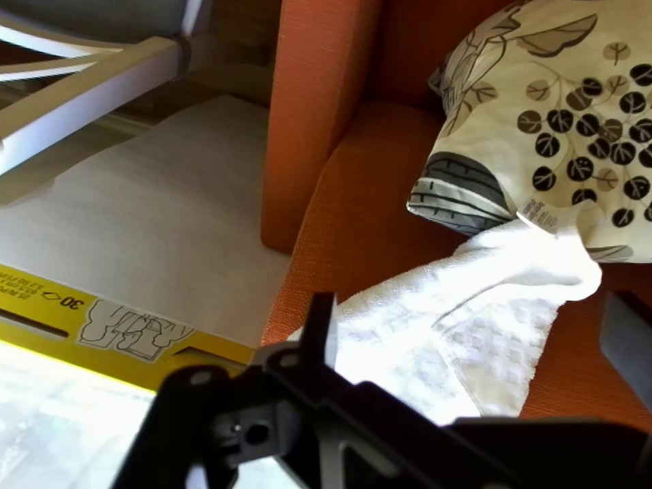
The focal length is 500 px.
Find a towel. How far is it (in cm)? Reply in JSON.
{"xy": [443, 330], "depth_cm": 41.7}
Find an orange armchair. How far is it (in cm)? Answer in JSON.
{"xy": [356, 117], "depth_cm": 64.5}
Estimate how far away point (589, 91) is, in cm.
41.9
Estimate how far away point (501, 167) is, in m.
0.401
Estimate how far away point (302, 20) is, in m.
0.507
